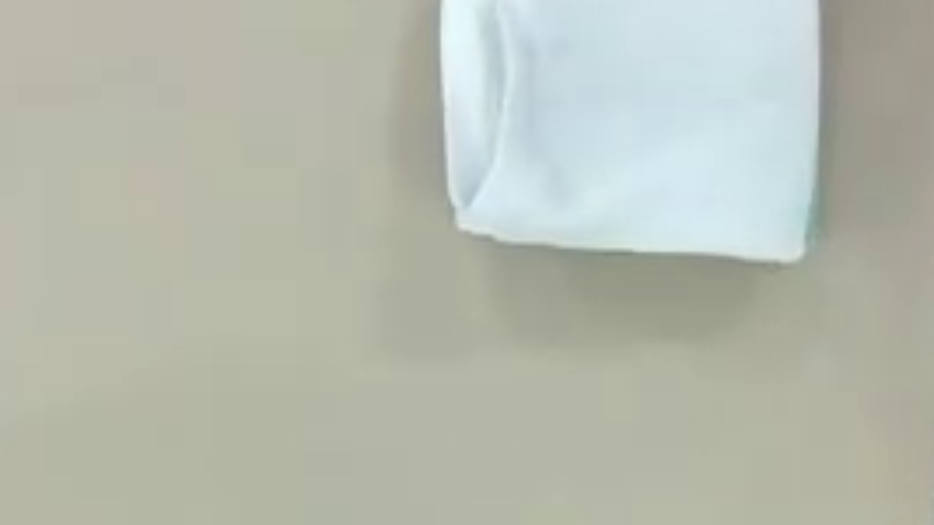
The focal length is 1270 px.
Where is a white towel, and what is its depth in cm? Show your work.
Location: (631, 33)
Edge pixels: (443, 42), (816, 72)
Apparent span = sqrt((816 - 443)^2 + (72 - 42)^2) = 374 px
Actual span: about 17.9 cm
Distance = focal length * actual span / apparent span = 1270 * 17.9 / 374 = 60.8 cm
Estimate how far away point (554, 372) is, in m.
0.645
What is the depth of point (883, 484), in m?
0.631
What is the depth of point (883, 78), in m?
0.620
